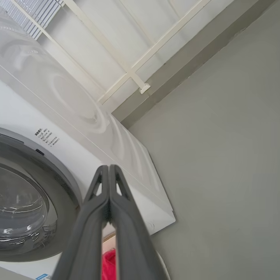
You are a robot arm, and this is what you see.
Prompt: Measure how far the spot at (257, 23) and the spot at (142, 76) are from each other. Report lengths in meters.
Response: 0.690 meters

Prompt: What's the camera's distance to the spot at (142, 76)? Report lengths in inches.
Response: 57.9 inches

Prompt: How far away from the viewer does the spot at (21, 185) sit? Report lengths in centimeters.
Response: 48.1 centimeters

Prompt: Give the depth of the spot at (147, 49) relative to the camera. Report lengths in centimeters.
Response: 136.7 centimeters

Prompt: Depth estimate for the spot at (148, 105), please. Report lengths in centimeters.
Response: 130.6 centimeters

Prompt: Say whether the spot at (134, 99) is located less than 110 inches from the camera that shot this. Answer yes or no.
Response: yes

